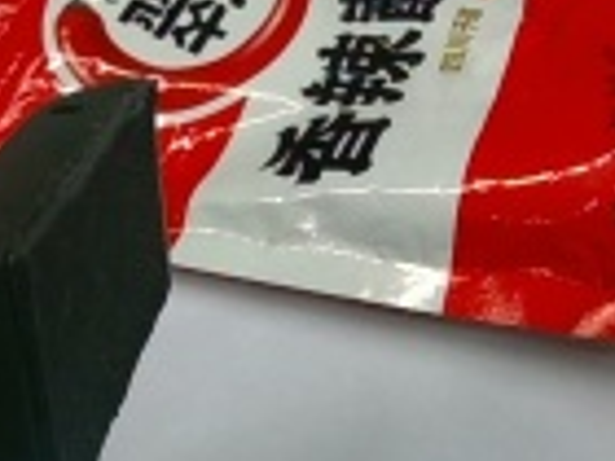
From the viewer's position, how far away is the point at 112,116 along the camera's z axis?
10.1 cm

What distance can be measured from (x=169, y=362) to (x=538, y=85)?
0.321ft

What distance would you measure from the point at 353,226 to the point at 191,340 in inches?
1.56

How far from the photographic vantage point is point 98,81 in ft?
0.750

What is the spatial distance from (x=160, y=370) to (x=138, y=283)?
89mm

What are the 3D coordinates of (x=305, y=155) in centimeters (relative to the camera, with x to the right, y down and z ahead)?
(0.0, -1.7, 20.9)

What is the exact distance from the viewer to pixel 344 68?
0.230m

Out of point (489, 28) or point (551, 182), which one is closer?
point (551, 182)

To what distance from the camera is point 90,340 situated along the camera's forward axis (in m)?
0.089

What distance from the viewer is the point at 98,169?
92 mm

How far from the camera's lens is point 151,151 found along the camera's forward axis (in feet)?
0.357

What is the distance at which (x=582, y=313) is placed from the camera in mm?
178

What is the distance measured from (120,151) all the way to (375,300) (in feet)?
0.326

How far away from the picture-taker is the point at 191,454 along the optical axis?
17.9cm

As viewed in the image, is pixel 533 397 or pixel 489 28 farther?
pixel 489 28

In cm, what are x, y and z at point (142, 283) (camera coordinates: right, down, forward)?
(-1.7, 0.6, 10.5)

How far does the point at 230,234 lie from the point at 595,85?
0.084 m

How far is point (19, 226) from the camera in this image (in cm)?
8.0

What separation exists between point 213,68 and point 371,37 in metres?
0.039

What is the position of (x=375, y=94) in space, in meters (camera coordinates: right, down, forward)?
(0.016, -0.032, 0.220)
